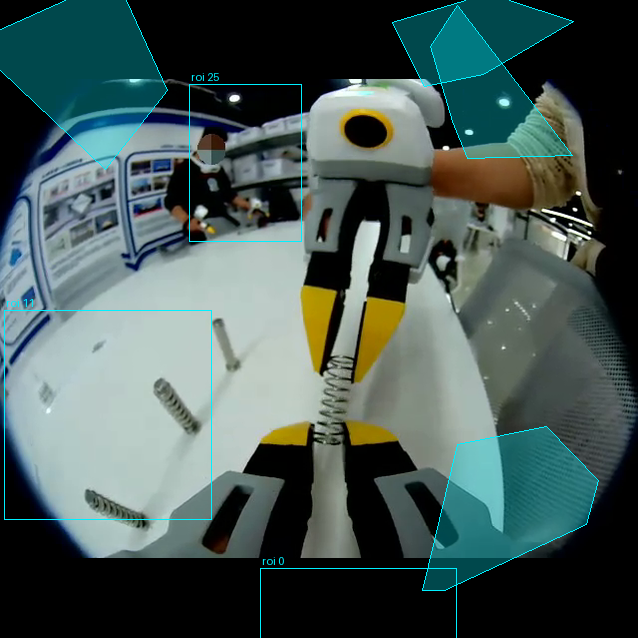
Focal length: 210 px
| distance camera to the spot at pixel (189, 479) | 103 mm. |
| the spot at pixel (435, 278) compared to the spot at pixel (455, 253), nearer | The spot at pixel (435, 278). |
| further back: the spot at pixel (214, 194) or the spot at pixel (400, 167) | The spot at pixel (214, 194). |
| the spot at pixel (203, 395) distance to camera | 176 mm. |
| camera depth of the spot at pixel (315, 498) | 104 mm. |
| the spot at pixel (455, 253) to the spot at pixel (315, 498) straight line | 1147 mm. |
